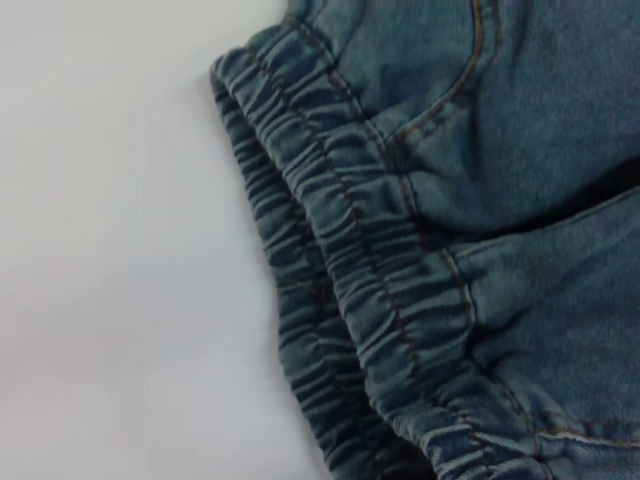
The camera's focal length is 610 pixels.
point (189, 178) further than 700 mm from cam No
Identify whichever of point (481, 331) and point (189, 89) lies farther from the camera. Point (189, 89)
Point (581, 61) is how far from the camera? ~260 mm
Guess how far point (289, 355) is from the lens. ~253 mm
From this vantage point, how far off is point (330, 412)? ~246 mm
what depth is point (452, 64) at ~265 mm
